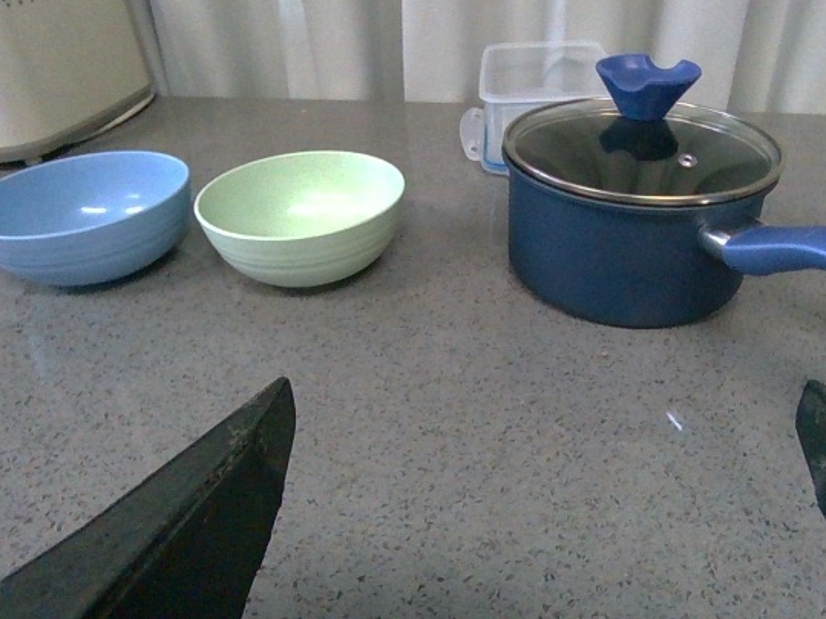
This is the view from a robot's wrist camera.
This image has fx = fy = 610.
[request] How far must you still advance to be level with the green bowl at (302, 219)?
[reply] 0.328 metres
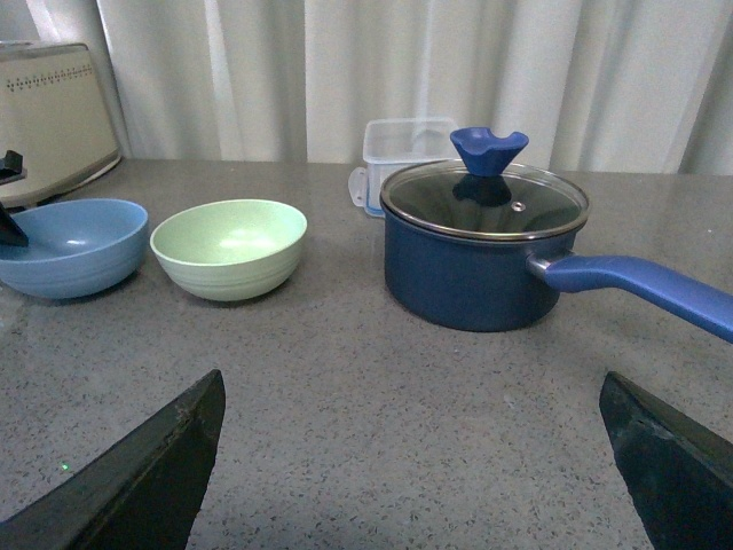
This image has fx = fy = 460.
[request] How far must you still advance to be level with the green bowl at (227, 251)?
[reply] 0.327 metres
